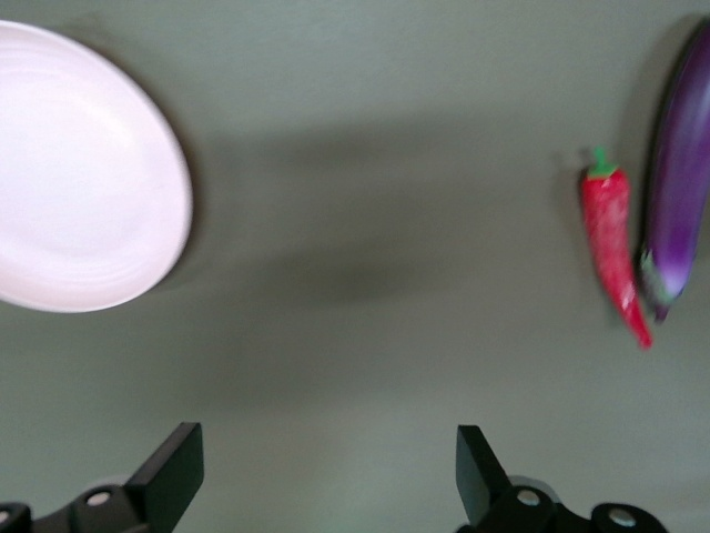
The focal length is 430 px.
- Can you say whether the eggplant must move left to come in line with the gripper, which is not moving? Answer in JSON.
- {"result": true}
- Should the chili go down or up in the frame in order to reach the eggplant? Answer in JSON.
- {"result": "up"}
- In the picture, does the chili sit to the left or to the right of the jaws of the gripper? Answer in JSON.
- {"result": "right"}
